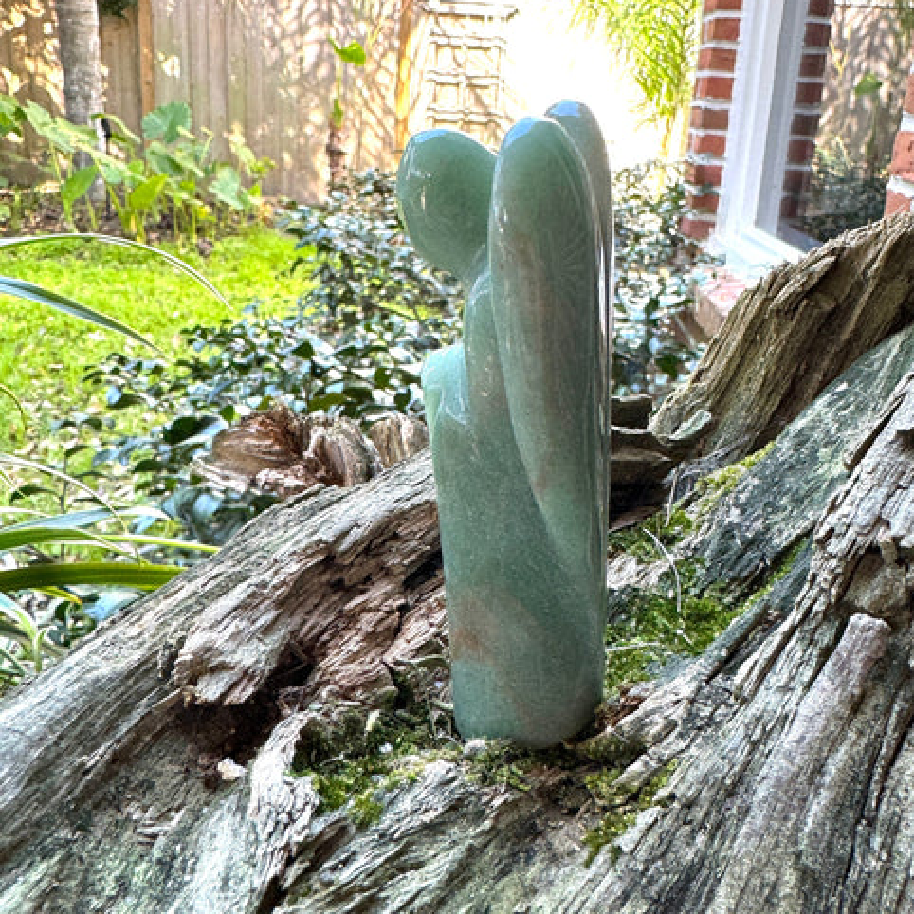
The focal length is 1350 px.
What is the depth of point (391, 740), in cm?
26.2
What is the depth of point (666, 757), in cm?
24.9
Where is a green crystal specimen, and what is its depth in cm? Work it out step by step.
Pixel: (522, 416)
Opposite edges: (516, 126), (528, 746)
Size in the image = √((528 - 516)² + (746 - 126)²) = 620 px
Physical size ≈ 11.5 cm
Depth = focal length × physical size / size in the image = 1350 × 11.5 / 620 = 25.0 cm
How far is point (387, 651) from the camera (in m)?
0.28
